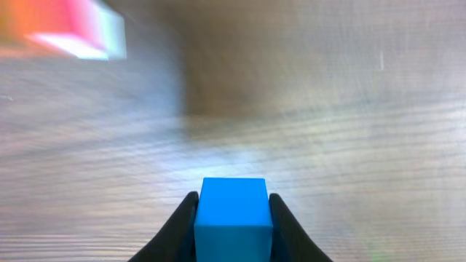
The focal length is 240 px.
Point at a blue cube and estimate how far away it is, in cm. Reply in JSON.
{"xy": [234, 226], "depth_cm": 7.8}
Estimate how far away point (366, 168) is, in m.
0.186
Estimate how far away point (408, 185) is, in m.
0.192
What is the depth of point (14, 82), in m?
0.161
